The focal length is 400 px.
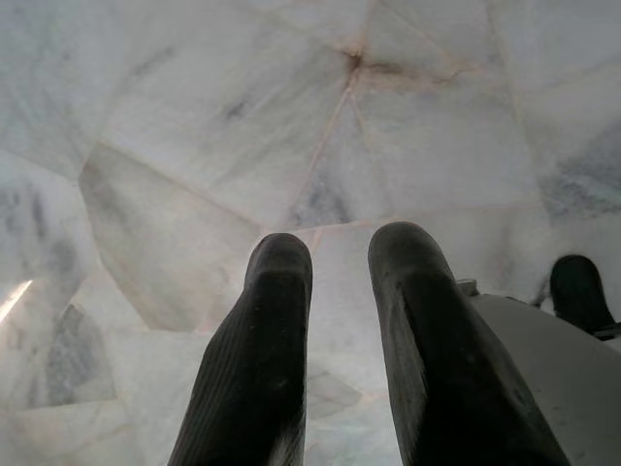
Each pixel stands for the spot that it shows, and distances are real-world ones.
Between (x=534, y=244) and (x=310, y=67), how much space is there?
0.463 metres

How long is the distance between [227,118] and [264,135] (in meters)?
0.072

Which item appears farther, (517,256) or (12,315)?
(12,315)

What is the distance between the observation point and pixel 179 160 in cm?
69.1

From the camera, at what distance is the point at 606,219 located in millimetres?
612

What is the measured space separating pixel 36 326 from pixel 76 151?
1.137 ft

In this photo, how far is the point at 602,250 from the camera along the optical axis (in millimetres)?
615

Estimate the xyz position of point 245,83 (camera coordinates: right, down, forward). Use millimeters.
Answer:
(-121, -263, 667)

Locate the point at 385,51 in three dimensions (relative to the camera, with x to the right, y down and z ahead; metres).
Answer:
(0.112, -0.301, 0.635)

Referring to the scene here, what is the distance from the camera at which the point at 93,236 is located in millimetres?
725

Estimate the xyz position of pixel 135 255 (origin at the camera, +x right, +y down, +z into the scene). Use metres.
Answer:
(-0.333, 0.034, 0.716)

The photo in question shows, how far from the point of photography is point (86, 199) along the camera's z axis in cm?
72.2

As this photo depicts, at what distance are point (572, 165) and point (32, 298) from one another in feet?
3.237

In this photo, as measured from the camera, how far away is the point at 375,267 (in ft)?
0.311

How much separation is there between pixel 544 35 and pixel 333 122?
1.156 ft

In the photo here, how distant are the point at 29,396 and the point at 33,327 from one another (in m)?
0.139

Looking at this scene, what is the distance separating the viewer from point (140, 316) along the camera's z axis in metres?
0.724

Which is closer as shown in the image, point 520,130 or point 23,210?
point 520,130

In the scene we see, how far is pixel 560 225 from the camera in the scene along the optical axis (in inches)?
24.41

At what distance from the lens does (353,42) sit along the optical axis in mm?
641

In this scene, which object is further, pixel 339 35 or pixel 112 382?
pixel 112 382
